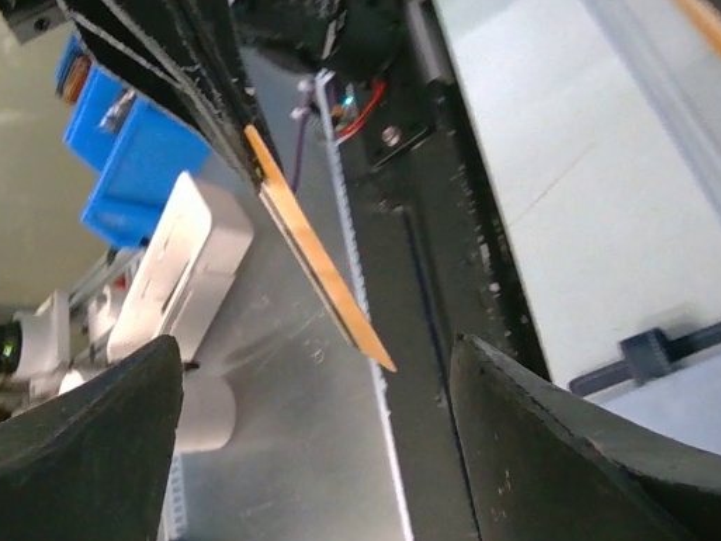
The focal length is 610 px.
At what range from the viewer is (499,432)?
0.106 metres

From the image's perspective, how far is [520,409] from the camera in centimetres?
9.7

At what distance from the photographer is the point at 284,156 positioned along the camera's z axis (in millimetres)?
614

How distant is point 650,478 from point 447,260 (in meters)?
0.392

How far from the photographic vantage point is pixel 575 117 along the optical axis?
0.394 m

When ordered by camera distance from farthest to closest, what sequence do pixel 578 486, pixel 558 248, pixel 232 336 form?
pixel 232 336
pixel 558 248
pixel 578 486

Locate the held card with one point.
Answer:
[315, 248]

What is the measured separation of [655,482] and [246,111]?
14.8cm

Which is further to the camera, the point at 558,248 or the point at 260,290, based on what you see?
the point at 260,290

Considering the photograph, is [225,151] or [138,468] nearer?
[138,468]

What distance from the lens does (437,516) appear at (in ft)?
1.411

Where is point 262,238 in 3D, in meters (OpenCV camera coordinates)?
(-0.104, -0.034, 0.627)

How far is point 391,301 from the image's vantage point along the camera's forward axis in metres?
0.485

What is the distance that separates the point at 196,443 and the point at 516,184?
0.407m

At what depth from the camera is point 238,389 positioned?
0.628 meters

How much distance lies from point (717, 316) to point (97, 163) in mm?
726

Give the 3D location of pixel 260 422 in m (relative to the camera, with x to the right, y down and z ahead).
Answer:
(-0.100, 0.151, 0.596)

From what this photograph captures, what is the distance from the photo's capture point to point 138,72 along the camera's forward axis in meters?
0.199
